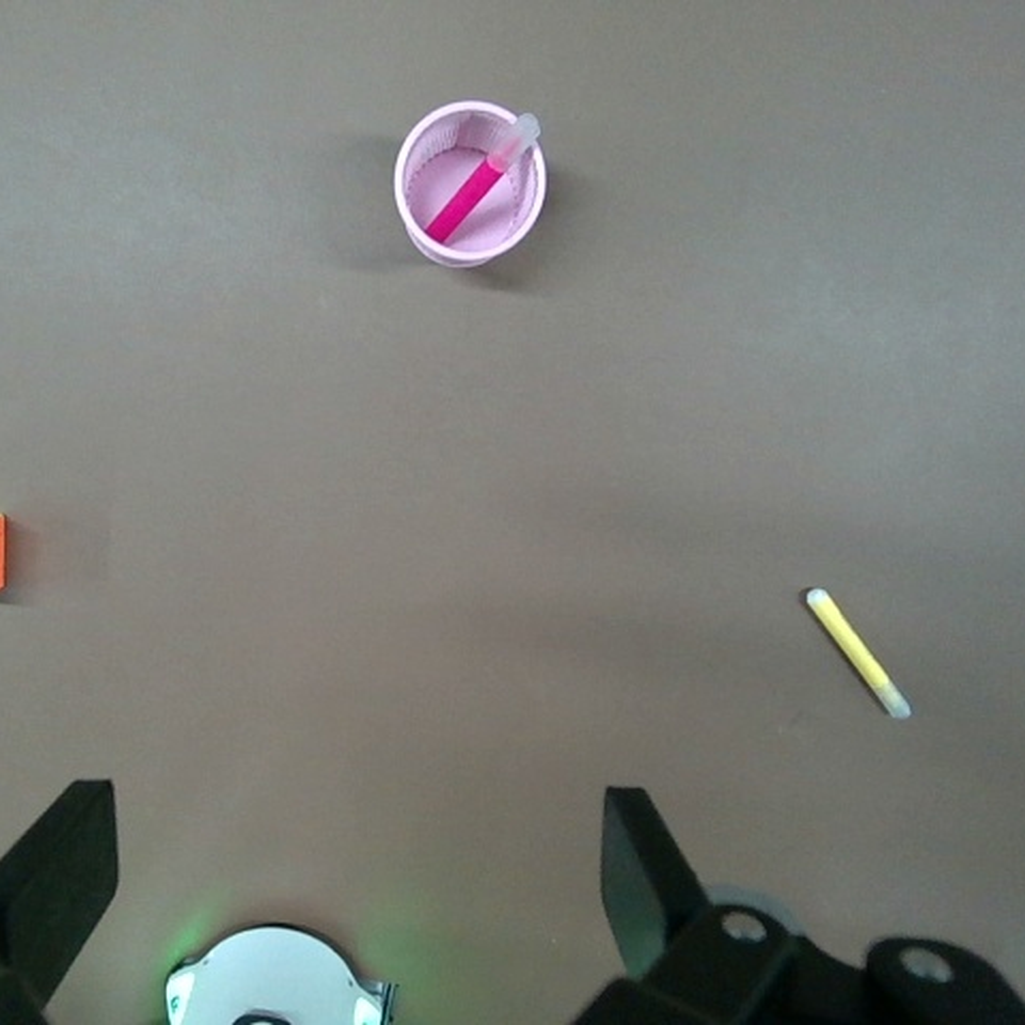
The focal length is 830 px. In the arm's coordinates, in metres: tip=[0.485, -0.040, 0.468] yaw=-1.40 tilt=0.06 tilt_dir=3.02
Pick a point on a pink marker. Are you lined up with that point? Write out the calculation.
Pink marker: pixel (517, 137)
Where the gripper would land: (410, 511)
Offset right in the picture ≈ 0.070 m
Offset up in the picture ≈ 0.234 m
Picture right, in the arm's axes = (cos(yaw), sin(yaw)) = (cos(-1.40), sin(-1.40)) = (0.170, -0.985)
Picture up, in the arm's axes = (-sin(yaw), cos(yaw)) = (0.985, 0.170)
Move = offset right × picture right + offset up × picture up = 0.070 × (0.170, -0.985) + 0.234 × (0.985, 0.170) = (0.242, -0.029) m
New position = tip + move = (0.485, -0.040) + (0.242, -0.029) = (0.727, -0.069) m
Length of the move = √(0.242² + (-0.029)²) = 0.244 m
Lined up (within 0.02 m)? 0.244 ≥ 0.02, so no
